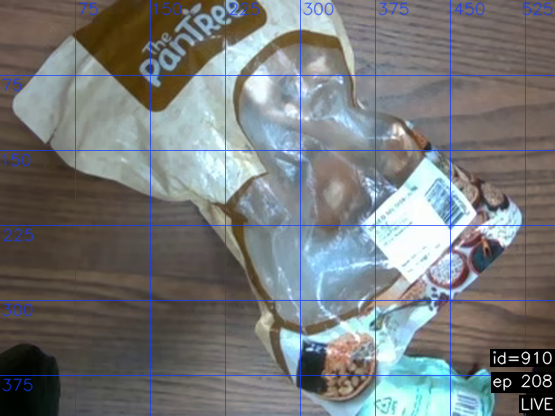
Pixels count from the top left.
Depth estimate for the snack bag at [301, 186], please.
23 cm.
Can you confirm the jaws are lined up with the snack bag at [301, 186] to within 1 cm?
No.
